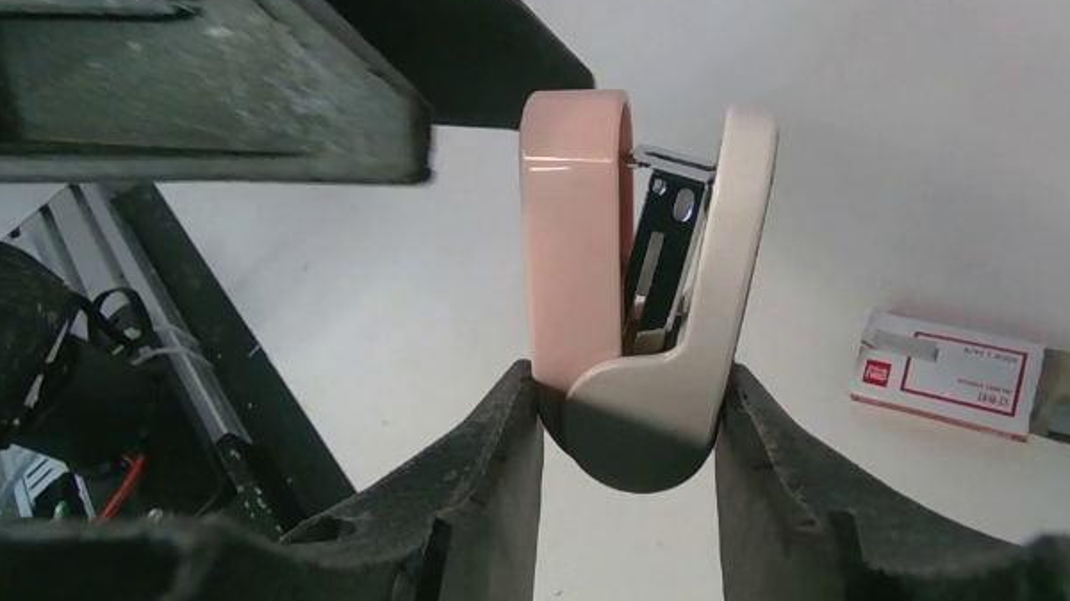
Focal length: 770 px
Please work out how wide the partly hidden stapler is. Use cm. Just the number. Answer: 3.4
What depth would a depth sensor at the camera report for the box seen at <1010, 387> in cm? Just the number. Answer: 28.8
Sanity check: how long is the partly hidden stapler really in cm? Just the number. Answer: 5.5
Let me know the depth of the partly hidden stapler. Use cm. Just the number. Answer: 12.4
